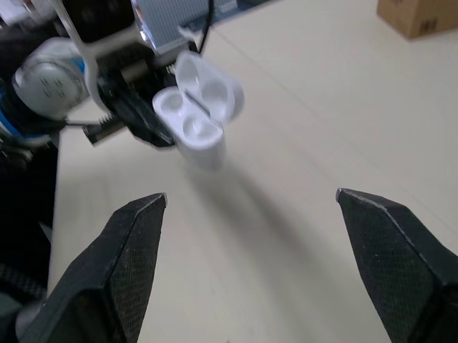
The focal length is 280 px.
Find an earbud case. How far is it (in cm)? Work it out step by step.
Pixel: (195, 110)
Endpoints: (178, 147), (222, 72)
Span in pixels = sqrt((222 - 178)**2 + (147 - 72)**2) = 87 px
Actual span ~ 4.3 cm
Distance = focal length * actual span / span in pixels = 280 * 4.3 / 87 = 13.8 cm
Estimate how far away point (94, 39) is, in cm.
18.6
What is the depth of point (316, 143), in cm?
34.2
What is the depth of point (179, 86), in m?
0.15
